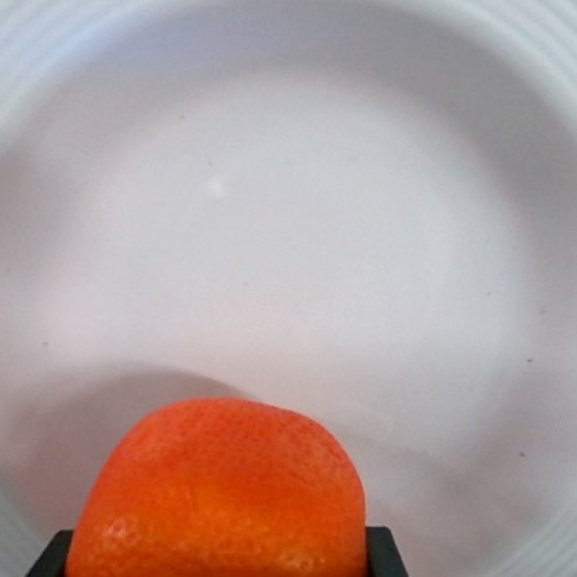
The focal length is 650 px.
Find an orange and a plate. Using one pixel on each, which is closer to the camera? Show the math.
Orange: at (214, 571), depth ≈ 11.9 cm
Plate: at (425, 191), depth ≈ 15.7 cm
Comparison: 11.9 < 15.7
Closer to the camera: orange
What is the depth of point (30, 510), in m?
0.17
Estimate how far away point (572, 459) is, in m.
0.16
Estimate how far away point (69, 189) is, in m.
0.15
